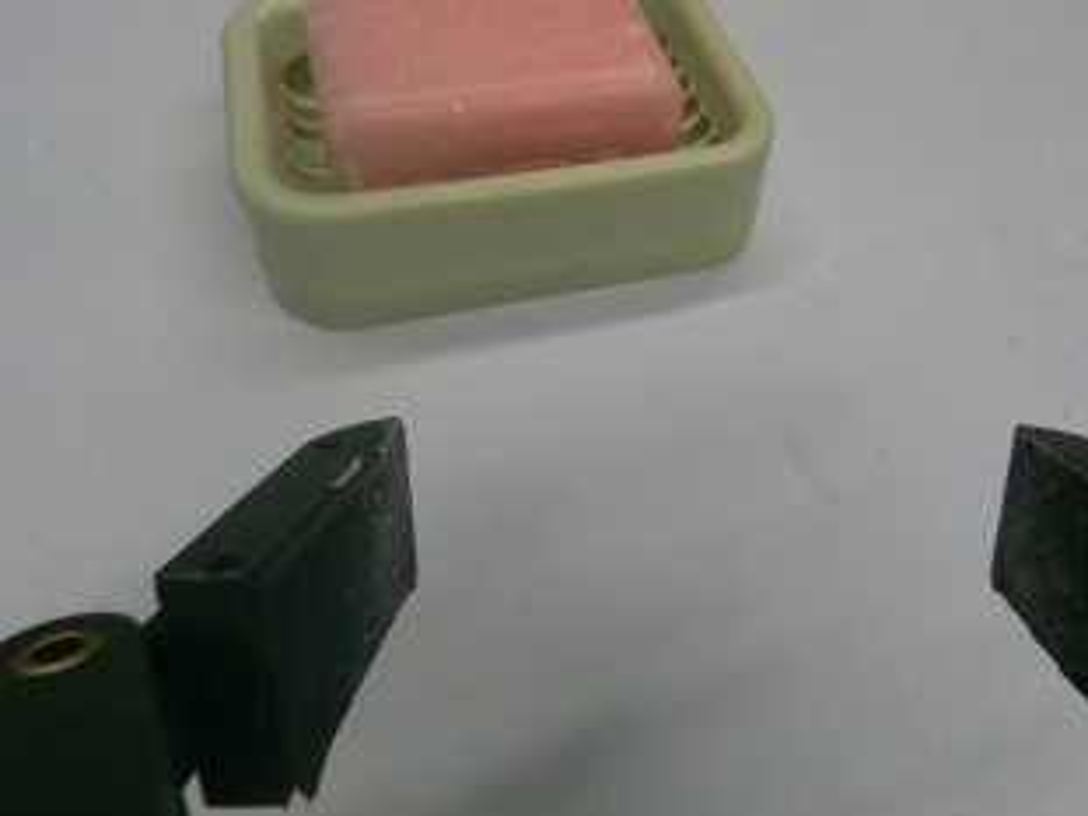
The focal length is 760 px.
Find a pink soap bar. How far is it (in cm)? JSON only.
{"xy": [467, 85], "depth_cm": 15.6}
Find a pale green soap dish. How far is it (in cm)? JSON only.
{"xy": [400, 253], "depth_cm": 16.1}
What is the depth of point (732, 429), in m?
0.172
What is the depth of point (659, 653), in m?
0.144
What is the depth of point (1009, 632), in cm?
15.4
